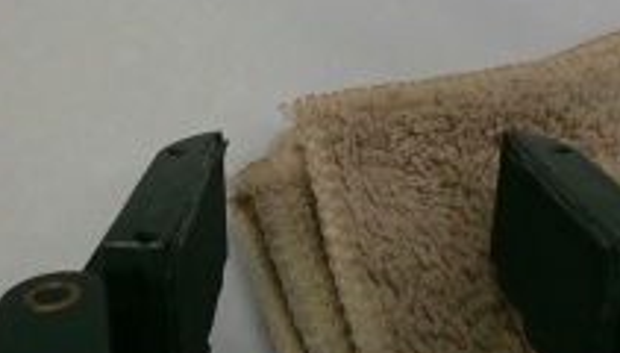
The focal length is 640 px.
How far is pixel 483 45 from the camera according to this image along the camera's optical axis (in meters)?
0.14

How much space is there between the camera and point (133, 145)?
132mm

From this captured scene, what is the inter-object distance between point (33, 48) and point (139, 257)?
92 millimetres

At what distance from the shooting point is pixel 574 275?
73mm

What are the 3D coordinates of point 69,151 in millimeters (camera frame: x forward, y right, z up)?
(131, -49, 5)

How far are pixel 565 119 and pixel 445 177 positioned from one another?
22mm

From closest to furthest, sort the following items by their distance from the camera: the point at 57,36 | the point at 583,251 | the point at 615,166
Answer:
1. the point at 583,251
2. the point at 615,166
3. the point at 57,36

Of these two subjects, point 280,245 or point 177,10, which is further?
point 177,10

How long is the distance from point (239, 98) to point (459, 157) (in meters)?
0.05

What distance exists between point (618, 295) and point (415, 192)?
44 mm

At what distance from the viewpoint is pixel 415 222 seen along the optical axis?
0.341 feet

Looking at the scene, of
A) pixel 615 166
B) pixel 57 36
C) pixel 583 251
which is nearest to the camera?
pixel 583 251

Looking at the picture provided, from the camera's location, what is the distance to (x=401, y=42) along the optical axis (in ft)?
0.47

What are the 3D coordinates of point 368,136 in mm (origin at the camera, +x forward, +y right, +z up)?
(112, 10, 7)

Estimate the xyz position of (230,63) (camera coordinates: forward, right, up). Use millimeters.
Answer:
(141, -18, 25)

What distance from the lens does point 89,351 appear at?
0.06 meters

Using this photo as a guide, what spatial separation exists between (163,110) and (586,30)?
98 millimetres

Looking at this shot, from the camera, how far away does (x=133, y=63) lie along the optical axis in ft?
0.46

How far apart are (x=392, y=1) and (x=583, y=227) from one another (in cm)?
9.2

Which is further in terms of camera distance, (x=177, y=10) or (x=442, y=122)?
(x=177, y=10)

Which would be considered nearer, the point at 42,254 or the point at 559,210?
the point at 559,210

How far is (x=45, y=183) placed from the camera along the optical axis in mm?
128

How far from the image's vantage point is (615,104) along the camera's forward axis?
0.12m
